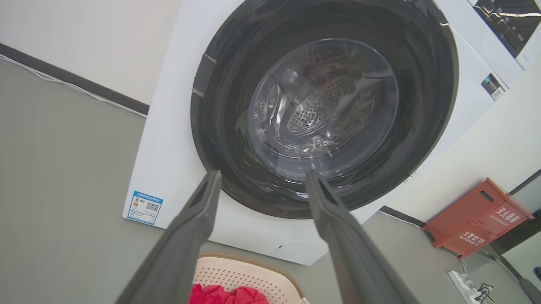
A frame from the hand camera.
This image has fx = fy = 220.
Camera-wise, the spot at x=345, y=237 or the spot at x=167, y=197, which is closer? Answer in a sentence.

Of the spot at x=345, y=237 and the spot at x=167, y=197, the shallower in depth is the spot at x=345, y=237.

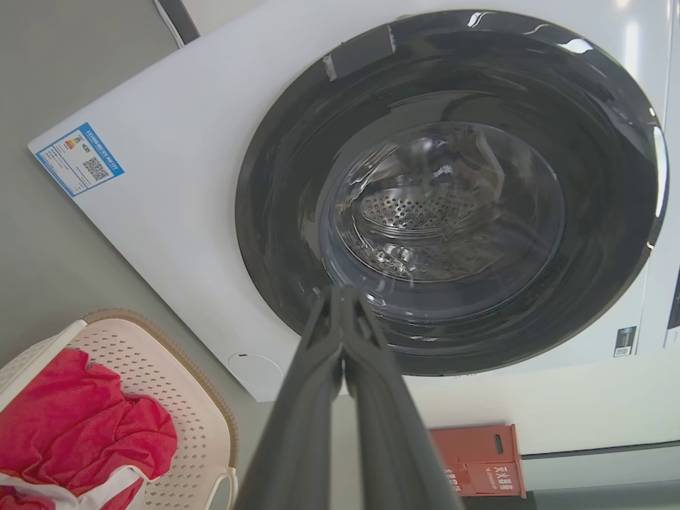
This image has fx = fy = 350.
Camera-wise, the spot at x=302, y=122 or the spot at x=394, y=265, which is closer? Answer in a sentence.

Of the spot at x=302, y=122 and the spot at x=394, y=265, the shallower in depth is the spot at x=302, y=122.

